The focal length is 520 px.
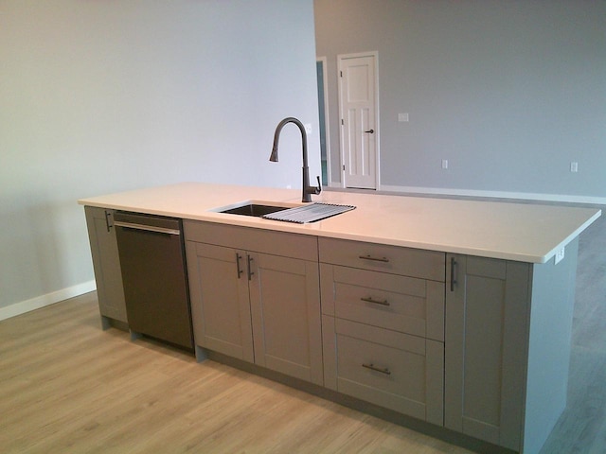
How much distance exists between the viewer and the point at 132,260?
120 inches

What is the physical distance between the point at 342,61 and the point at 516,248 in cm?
692

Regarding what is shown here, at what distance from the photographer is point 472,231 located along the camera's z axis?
6.61 ft

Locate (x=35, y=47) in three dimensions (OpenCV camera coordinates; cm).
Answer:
(-187, -125, 364)

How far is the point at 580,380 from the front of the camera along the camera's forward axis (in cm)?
256

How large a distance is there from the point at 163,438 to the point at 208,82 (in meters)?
3.57

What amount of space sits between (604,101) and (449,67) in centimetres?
200

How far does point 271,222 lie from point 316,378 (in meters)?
0.75

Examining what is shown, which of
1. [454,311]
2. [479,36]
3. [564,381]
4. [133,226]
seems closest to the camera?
[454,311]

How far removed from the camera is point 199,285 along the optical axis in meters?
2.76

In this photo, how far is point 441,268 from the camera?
1.90m

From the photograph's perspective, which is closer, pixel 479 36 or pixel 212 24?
pixel 212 24

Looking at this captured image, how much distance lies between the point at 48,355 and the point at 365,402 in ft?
6.38

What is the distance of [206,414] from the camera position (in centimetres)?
239

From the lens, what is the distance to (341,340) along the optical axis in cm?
227

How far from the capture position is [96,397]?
2.59m

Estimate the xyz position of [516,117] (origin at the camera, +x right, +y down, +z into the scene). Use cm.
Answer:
(283, -145, 693)

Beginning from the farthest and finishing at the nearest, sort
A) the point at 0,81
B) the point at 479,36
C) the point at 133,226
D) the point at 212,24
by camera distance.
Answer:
1. the point at 479,36
2. the point at 212,24
3. the point at 0,81
4. the point at 133,226

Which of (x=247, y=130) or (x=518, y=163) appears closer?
(x=247, y=130)

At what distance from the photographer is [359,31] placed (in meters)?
7.86

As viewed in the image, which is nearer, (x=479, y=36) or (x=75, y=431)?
(x=75, y=431)

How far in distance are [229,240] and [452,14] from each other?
5.91 m

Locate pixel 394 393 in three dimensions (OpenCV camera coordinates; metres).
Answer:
(0.38, 0.69, 2.16)
